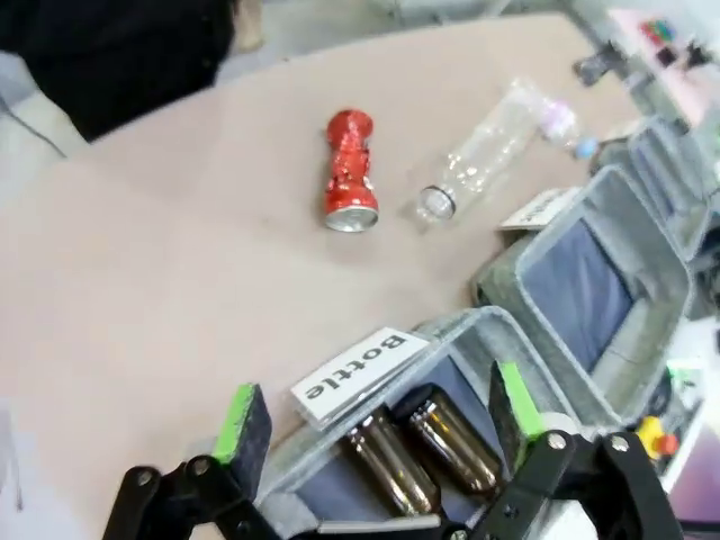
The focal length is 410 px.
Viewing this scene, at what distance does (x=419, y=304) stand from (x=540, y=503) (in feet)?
1.137

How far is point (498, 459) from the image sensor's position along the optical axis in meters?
0.344

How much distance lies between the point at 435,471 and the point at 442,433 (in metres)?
0.054

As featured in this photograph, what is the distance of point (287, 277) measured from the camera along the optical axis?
38.0cm

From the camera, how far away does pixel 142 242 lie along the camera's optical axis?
1.121 ft

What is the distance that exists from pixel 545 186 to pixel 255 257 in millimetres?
412

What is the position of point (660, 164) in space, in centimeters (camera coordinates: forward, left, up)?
(66.9, -63.2, 23.4)

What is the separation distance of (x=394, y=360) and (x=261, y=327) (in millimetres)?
123

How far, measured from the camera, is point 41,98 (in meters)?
1.106

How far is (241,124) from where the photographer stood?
1.336 feet

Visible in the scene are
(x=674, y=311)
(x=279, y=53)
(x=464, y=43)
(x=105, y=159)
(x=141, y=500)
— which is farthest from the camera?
(x=279, y=53)

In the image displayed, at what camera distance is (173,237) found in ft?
1.159

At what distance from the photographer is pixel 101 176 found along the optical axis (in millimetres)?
343

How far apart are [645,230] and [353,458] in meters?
0.499

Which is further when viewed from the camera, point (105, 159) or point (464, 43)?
point (464, 43)

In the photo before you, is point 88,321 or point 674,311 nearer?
point 88,321

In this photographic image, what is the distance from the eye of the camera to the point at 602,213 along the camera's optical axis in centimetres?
52.7

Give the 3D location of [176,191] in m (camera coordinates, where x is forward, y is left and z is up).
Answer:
(0.365, 0.179, 0.082)

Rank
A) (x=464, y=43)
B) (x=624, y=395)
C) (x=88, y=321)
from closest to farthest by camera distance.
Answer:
1. (x=88, y=321)
2. (x=624, y=395)
3. (x=464, y=43)

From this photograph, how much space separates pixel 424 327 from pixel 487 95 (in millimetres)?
380

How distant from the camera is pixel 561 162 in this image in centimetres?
56.6

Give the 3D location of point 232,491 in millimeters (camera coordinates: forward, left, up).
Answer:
(91, 33, -55)
